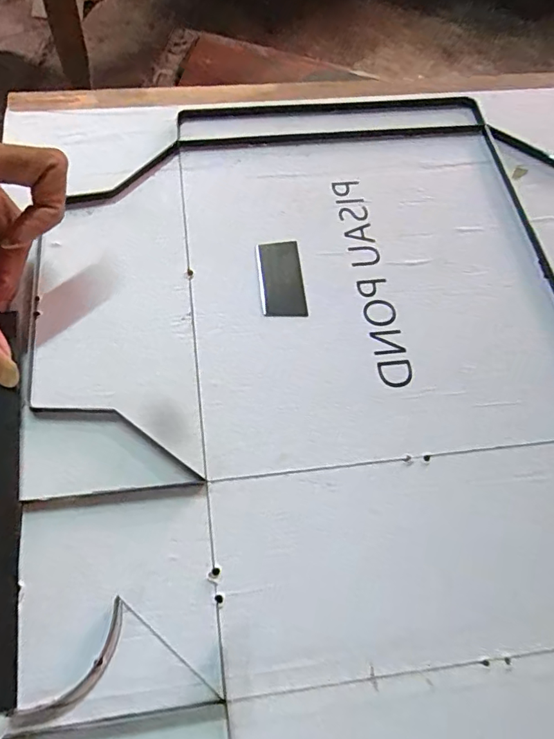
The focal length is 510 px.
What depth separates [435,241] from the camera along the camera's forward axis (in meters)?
0.296

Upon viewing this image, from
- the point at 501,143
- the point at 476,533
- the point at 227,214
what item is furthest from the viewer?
the point at 501,143

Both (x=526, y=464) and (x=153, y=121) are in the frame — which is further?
(x=153, y=121)

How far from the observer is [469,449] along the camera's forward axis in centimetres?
25.4

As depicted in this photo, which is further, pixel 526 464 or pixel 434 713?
pixel 526 464

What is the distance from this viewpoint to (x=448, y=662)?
221mm

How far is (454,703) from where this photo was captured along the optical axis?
21.7 centimetres

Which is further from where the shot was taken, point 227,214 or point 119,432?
point 227,214

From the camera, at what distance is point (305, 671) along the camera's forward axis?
214 mm

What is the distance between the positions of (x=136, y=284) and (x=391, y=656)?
20.5 cm

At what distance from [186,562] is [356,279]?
0.542 ft

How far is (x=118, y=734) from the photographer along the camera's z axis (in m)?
0.199

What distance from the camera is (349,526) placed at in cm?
23.7

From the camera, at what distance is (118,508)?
22.5cm

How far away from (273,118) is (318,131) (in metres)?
0.030

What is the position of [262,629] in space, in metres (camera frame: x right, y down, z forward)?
(-0.006, 0.103, 0.217)

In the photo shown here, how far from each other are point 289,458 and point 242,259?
110 millimetres

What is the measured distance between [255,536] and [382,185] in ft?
0.706

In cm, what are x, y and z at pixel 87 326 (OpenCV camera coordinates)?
(-9.7, -2.3, 25.4)

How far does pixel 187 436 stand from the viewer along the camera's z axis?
23.9 centimetres

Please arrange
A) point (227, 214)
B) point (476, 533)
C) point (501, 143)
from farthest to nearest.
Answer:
point (501, 143) > point (227, 214) > point (476, 533)

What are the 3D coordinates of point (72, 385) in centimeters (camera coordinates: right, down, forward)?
(-9.9, 0.7, 24.0)
